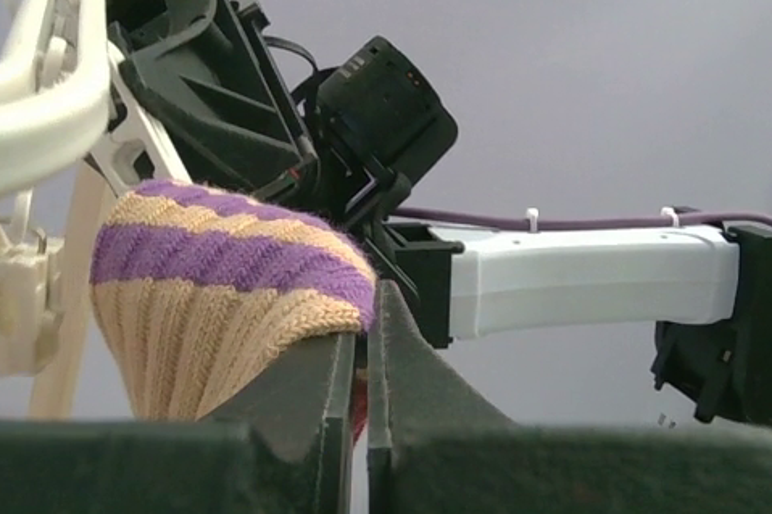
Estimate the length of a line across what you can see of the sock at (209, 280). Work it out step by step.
Physical size ≈ 4.9 cm
Opposite edges: (104, 336), (320, 221)
Size in pixels = √((320 − 104)² + (336 − 221)²) = 245 px
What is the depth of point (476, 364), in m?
0.777
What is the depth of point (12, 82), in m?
0.108
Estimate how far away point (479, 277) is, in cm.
37.9
